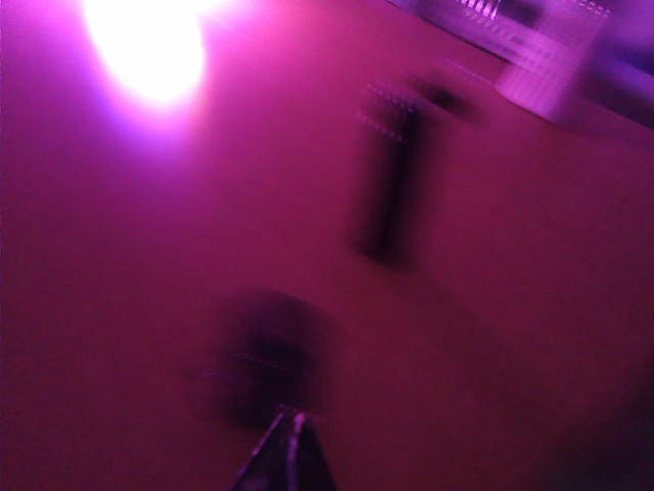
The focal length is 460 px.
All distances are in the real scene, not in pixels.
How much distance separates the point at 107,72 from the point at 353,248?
64.4cm

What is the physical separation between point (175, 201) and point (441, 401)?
0.430 meters

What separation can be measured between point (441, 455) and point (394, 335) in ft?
0.445

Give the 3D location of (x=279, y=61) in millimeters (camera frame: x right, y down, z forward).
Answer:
(-130, -427, 1076)

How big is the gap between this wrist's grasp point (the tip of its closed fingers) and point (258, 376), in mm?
287

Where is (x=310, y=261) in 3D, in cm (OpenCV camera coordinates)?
(-3.2, 1.8, 58.6)

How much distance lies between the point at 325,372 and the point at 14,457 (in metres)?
0.267

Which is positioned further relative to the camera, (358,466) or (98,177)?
(98,177)

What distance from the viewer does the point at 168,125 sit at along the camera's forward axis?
789mm

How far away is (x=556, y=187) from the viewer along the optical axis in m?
0.817

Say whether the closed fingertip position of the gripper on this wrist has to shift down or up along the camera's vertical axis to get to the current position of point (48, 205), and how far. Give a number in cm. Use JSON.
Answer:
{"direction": "up", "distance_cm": 9.1}

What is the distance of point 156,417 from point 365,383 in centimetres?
19.4

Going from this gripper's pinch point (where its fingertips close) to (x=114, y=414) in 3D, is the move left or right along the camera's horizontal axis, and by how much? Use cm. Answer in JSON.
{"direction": "left", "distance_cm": 18.3}

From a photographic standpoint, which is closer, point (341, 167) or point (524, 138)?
point (341, 167)

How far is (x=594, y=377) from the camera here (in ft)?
1.664

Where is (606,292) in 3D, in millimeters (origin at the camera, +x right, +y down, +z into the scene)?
(361, 60, 622)

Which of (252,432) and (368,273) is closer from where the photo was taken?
(252,432)

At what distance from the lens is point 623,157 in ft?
3.109

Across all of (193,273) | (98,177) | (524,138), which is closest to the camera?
(193,273)

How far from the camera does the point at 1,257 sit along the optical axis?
52.0 centimetres

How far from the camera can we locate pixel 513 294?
593mm

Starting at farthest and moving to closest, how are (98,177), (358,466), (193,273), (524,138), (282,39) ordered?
(282,39) → (524,138) → (98,177) → (193,273) → (358,466)

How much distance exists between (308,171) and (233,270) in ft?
0.831

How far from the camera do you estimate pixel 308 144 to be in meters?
0.808

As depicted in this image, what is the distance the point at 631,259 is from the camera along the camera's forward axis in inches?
27.00

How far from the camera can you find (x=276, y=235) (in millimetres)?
615

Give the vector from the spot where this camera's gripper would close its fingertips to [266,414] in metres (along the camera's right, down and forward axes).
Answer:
(-0.050, 0.105, 0.301)
